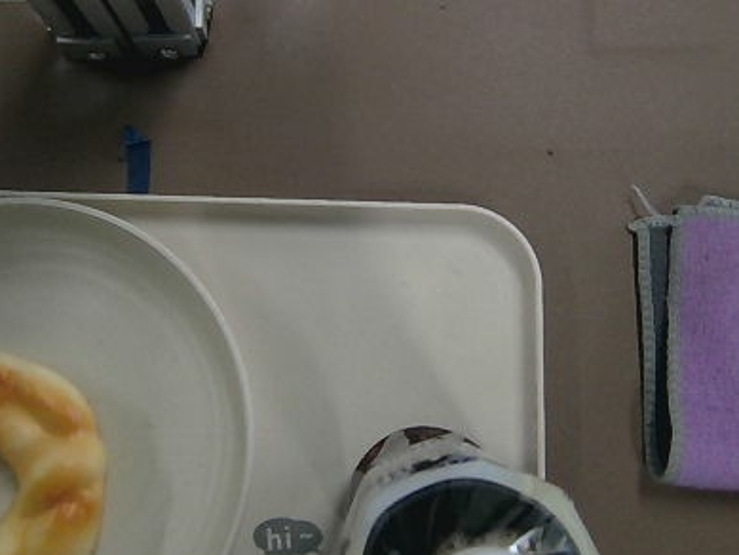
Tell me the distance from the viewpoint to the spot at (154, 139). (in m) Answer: ~0.393 m
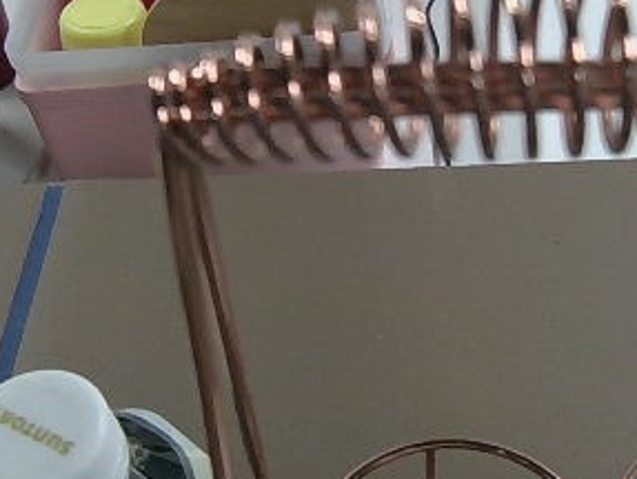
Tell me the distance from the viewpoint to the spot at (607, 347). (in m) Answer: ~0.478 m
